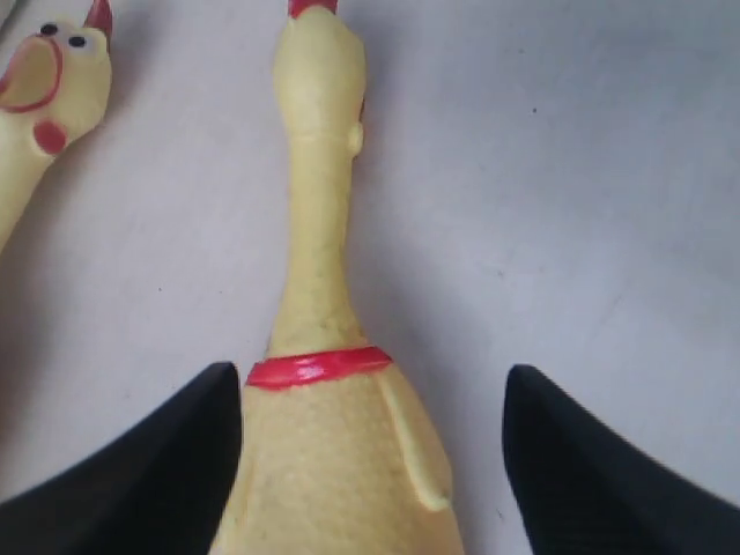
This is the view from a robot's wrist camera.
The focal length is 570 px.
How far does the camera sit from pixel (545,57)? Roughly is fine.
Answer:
0.27 m
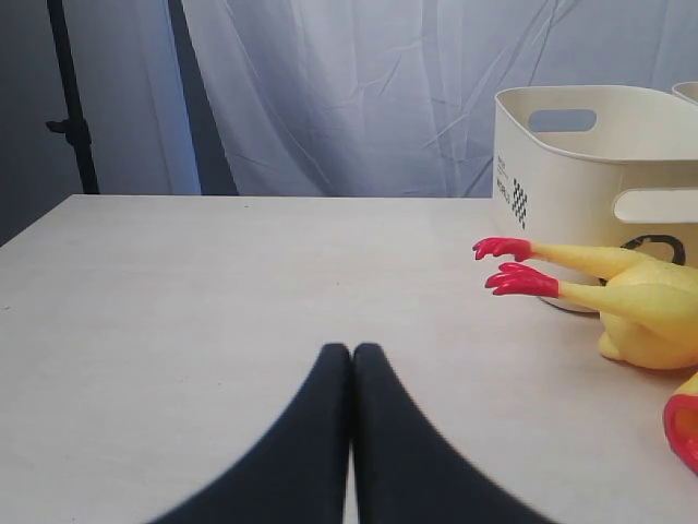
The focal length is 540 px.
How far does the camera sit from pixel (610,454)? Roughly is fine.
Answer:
0.34 m
